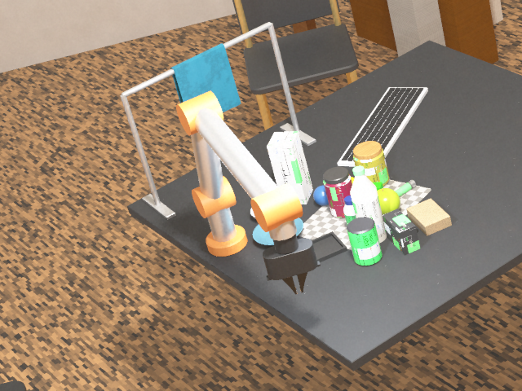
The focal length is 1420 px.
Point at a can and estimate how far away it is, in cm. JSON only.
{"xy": [364, 241], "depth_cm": 364.2}
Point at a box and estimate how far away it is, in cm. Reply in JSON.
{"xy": [429, 217], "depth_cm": 375.7}
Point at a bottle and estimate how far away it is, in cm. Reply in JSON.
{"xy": [367, 200], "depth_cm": 369.0}
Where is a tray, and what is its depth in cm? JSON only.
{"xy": [328, 246], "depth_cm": 380.0}
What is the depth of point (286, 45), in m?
5.86
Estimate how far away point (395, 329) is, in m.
3.44
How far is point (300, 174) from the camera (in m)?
3.97
